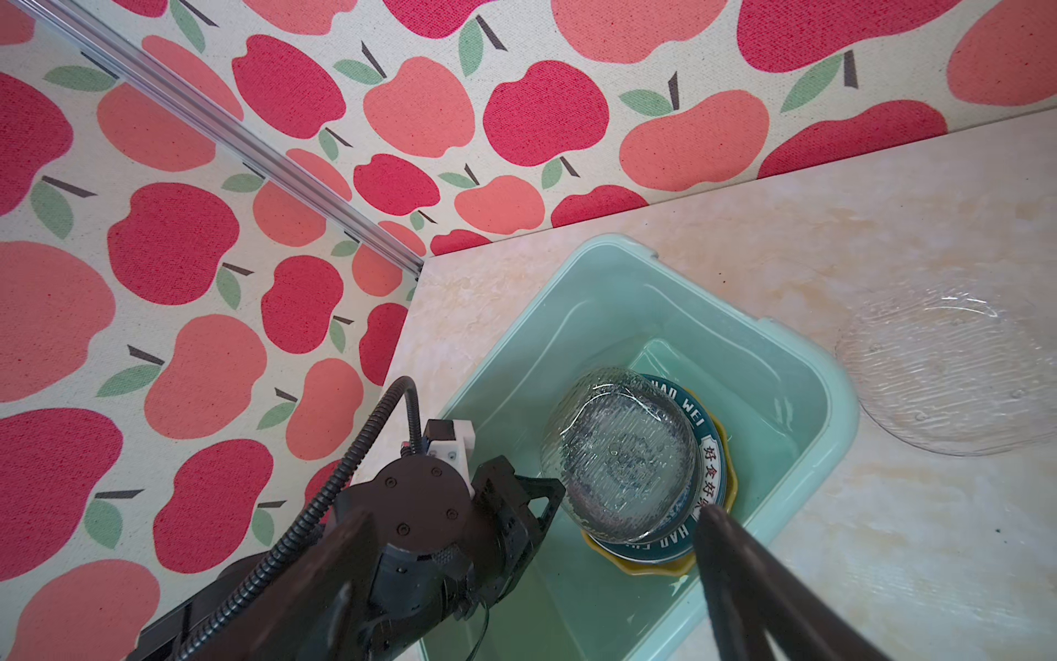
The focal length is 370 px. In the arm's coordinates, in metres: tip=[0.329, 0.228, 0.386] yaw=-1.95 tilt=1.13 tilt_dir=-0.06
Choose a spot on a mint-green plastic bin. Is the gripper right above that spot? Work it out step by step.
Mint-green plastic bin: pixel (618, 310)
Going straight down, the gripper lands at: (739, 553)
Error right in the picture: about -0.052 m
Error up in the picture: about 0.226 m
Picture right, in the arm's axes = (cos(yaw), sin(yaw)) = (cos(-1.95), sin(-1.95)) = (-0.370, -0.929)
Picture up, in the arm's axes = (-sin(yaw), cos(yaw)) = (0.929, -0.370)
Move = error right * picture right + error up * picture up = -0.052 * (-0.370, -0.929) + 0.226 * (0.929, -0.370) = (0.229, -0.035) m
New position = tip + move = (0.329, 0.228) + (0.229, -0.035) = (0.558, 0.193) m
Length of the move = sqrt(0.229^2 + (-0.035)^2) = 0.232 m
Lined up (within 0.02 m)? 0.232 >= 0.02, so no
